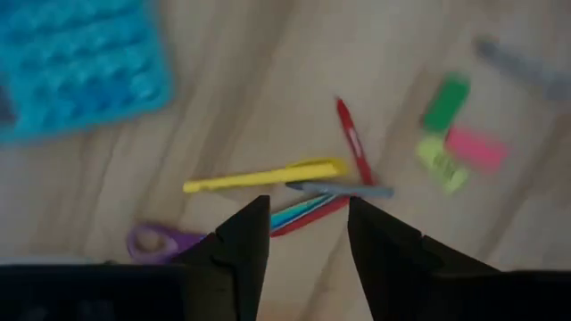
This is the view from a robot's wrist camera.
the green eraser at pixel (451, 97) len - 5 cm
the grey pen at pixel (322, 187) to the green eraser at pixel (451, 97) dist - 13 cm
the green eraser at pixel (451, 97) - width - 2 cm
the yellow eraser at pixel (447, 169) camera range - 24 cm
